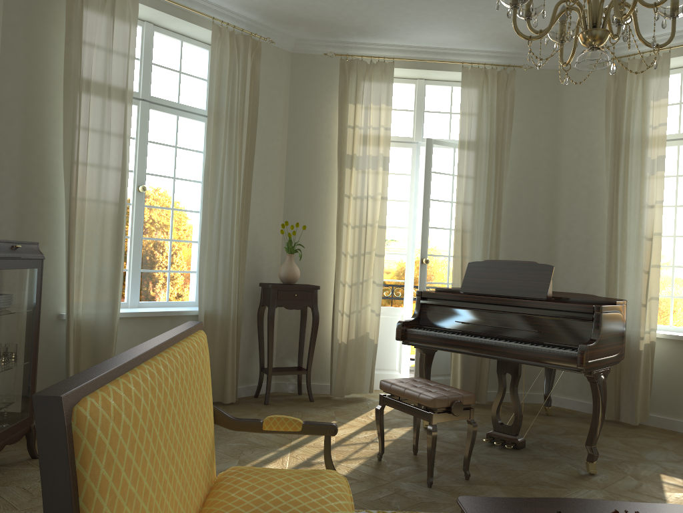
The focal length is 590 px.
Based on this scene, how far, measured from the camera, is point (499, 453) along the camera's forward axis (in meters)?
4.40

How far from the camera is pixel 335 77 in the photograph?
6122 millimetres

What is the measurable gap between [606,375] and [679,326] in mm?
2056

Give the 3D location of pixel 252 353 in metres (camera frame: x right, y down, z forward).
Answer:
(-0.88, 0.95, 5.85)

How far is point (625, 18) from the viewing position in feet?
6.57

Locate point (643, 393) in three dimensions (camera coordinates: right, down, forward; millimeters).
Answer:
(2724, 1234, 5327)

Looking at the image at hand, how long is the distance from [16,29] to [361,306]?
372 centimetres

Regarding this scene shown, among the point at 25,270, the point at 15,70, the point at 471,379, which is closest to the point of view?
the point at 25,270

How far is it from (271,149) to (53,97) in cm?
211

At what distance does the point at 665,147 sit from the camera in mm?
5324

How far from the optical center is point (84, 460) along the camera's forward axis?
3.57 feet

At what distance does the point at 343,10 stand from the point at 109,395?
4777 millimetres

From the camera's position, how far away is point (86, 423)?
3.63ft

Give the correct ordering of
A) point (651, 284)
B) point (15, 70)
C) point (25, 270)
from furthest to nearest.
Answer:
point (651, 284), point (15, 70), point (25, 270)

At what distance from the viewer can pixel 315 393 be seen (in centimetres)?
606

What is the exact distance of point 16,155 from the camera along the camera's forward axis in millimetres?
4228

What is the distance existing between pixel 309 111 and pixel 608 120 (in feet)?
9.60

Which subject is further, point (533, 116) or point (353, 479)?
point (533, 116)

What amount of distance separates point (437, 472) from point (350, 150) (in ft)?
10.7

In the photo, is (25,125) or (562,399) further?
(562,399)

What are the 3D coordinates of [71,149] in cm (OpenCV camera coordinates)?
(-197, -78, 432)

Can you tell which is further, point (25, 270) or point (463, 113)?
point (463, 113)

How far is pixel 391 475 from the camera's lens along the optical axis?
12.5 ft
